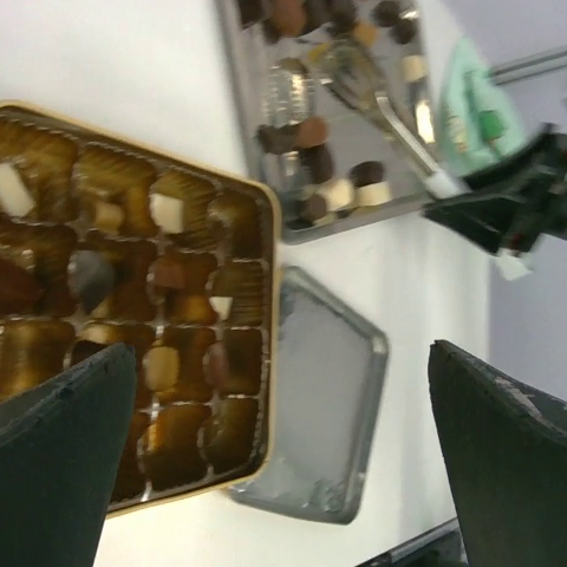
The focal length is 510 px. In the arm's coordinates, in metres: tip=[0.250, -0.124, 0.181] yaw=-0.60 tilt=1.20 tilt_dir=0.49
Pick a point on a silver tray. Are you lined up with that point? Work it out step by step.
Silver tray: at (332, 354)
Going straight down, the gripper lands at: (52, 344)
Error right in the picture ~ 0.271 m
Error up in the picture ~ -0.016 m
Picture right, in the arm's axes = (cos(yaw), sin(yaw)) = (cos(-0.60), sin(-0.60)) = (0.825, -0.565)
Picture up, in the arm's axes = (-sin(yaw), cos(yaw)) = (0.565, 0.825)
Move = error right * picture right + error up * picture up = 0.271 * (0.825, -0.565) + (-0.016) * (0.565, 0.825) = (0.215, -0.166) m
New position = tip + move = (0.250, -0.124) + (0.215, -0.166) = (0.465, -0.290) m
Distance to move = sqrt(0.215**2 + (-0.166)**2) = 0.272 m
Lined up (within 0.02 m)? 0.272 >= 0.02, so no
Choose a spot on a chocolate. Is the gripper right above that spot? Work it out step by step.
Chocolate: at (367, 174)
Going straight down, the gripper lands at: (52, 344)
Error right in the picture ~ 0.317 m
Error up in the picture ~ 0.161 m
Picture right, in the arm's axes = (cos(yaw), sin(yaw)) = (cos(-0.60), sin(-0.60)) = (0.825, -0.565)
Picture up, in the arm's axes = (-sin(yaw), cos(yaw)) = (0.565, 0.825)
Move = error right * picture right + error up * picture up = 0.317 * (0.825, -0.565) + 0.161 * (0.565, 0.825) = (0.352, -0.046) m
New position = tip + move = (0.250, -0.124) + (0.352, -0.046) = (0.602, -0.170) m
Distance to move = sqrt(0.352**2 + (-0.046)**2) = 0.355 m
Lined up (within 0.02 m)? 0.355 >= 0.02, so no
